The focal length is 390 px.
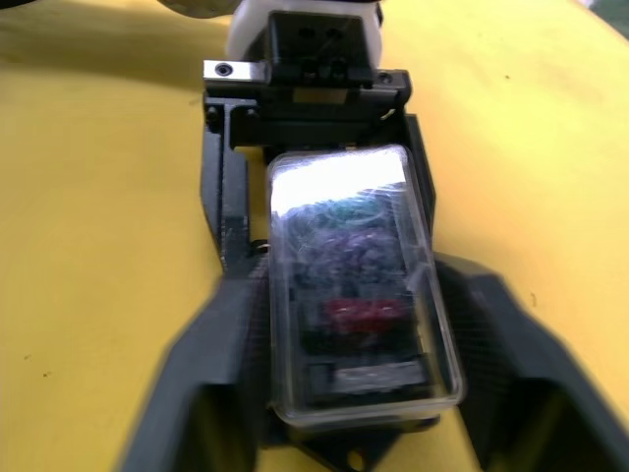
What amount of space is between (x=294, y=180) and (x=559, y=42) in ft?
1.17

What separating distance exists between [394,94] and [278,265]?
0.09 metres

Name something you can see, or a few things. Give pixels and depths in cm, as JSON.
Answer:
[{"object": "cover", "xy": [339, 182], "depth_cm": 9.8}]

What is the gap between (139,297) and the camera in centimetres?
11.5

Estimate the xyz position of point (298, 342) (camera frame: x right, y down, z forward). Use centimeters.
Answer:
(-0.3, 2.2, 7.9)

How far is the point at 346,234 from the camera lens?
91 mm

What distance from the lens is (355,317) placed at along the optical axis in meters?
0.08

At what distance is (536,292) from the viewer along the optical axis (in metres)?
0.15

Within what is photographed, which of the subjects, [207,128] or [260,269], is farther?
[207,128]

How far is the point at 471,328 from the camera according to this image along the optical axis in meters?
0.07

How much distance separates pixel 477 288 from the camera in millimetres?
75

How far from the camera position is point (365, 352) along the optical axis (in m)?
0.08

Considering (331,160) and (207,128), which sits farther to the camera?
(207,128)

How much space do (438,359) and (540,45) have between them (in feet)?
1.12

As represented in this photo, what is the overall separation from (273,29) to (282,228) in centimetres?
7.5

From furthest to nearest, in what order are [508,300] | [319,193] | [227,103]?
[227,103], [319,193], [508,300]

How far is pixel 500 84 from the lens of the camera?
256 millimetres

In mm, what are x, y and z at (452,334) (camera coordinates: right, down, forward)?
(29, 21, 81)
